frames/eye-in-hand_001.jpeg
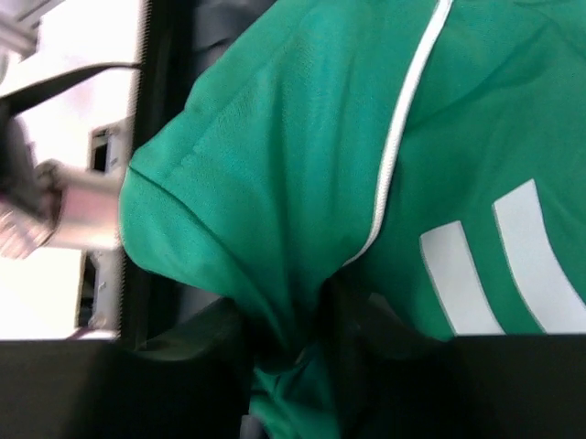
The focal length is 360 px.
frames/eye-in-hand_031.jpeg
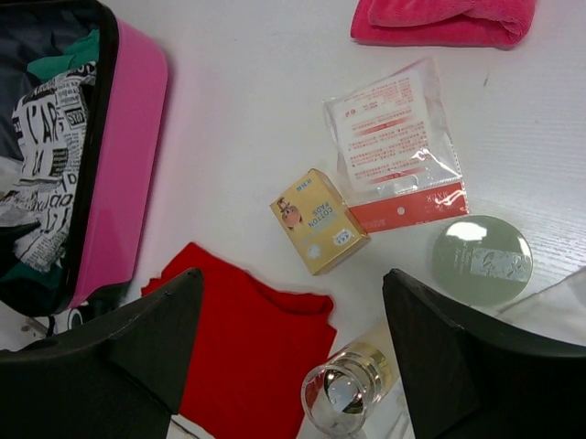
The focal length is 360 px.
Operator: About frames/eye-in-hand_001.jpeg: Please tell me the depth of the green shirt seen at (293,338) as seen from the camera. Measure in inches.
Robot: approx. 4.7 in
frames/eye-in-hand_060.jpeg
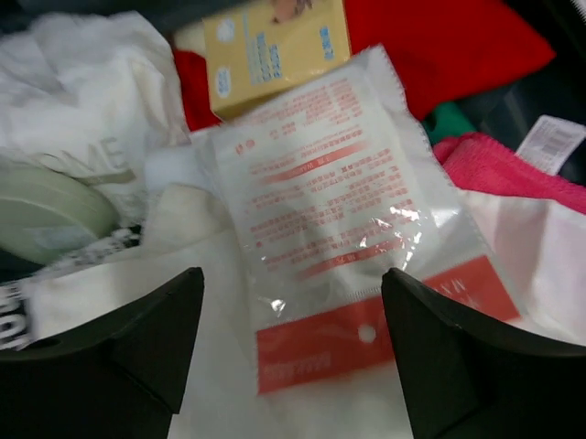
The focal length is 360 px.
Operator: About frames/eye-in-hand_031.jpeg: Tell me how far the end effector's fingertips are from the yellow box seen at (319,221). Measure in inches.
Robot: approx. 8.5 in
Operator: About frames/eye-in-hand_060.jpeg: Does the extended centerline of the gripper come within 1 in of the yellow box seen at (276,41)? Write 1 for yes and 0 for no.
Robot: 0
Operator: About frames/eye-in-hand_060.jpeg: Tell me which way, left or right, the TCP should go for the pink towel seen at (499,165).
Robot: right
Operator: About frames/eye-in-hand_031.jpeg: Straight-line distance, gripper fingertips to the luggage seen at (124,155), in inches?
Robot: approx. 15.9 in
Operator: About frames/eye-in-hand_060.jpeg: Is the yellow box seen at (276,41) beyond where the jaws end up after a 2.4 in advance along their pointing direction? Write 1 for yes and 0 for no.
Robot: 1
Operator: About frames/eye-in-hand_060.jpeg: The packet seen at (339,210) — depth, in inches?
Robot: approx. 6.6 in
